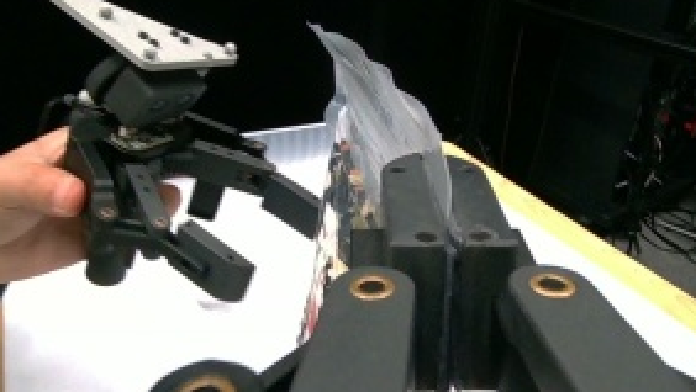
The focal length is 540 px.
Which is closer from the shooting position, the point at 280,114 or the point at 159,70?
the point at 159,70

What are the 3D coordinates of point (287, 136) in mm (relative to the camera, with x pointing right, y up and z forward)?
(-62, 62, 557)

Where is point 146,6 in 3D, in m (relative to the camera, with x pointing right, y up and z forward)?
(-0.434, 0.412, 1.161)

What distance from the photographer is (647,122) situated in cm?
169.4

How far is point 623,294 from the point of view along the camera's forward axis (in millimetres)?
495

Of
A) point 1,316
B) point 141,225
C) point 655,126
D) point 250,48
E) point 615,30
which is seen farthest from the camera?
point 655,126

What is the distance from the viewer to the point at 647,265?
1668 millimetres

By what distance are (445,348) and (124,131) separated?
23.9cm

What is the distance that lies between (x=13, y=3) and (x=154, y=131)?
99.5 centimetres

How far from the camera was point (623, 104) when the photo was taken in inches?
61.58

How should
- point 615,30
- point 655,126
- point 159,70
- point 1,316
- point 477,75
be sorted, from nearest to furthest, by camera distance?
point 159,70
point 1,316
point 615,30
point 477,75
point 655,126

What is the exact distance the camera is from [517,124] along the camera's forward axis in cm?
163.4

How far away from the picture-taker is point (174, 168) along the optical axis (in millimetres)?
304

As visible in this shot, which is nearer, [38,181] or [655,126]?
[38,181]

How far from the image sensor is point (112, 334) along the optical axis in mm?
428

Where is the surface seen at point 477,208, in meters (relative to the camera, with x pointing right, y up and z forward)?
(0.022, -0.002, 0.089)

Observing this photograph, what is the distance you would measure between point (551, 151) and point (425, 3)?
0.68 meters

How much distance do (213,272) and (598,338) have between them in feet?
0.68

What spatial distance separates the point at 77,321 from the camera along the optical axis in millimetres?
438

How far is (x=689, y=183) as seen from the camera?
1942 millimetres

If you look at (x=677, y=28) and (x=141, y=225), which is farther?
(x=677, y=28)

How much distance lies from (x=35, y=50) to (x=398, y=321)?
1.26 metres

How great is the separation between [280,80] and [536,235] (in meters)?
0.97
